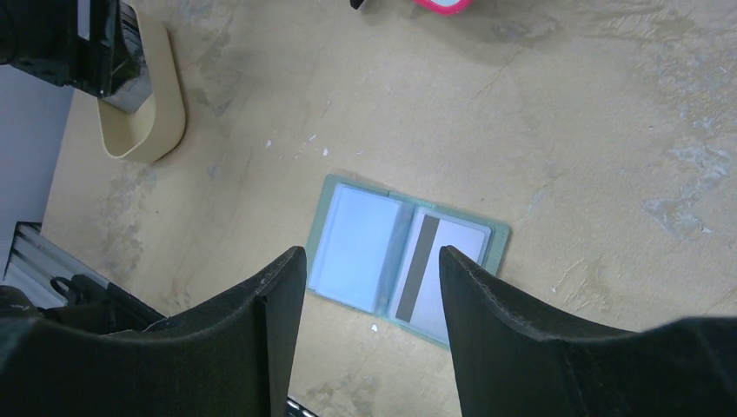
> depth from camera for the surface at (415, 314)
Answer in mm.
297 millimeters.
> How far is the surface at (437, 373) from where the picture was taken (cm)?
29.3 centimeters.
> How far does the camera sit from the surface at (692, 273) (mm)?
228 millimeters.
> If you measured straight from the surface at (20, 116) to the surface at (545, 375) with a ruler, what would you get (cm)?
77.0 centimeters.
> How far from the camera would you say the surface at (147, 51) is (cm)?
42.3 centimeters.
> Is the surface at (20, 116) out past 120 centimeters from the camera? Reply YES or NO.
NO.
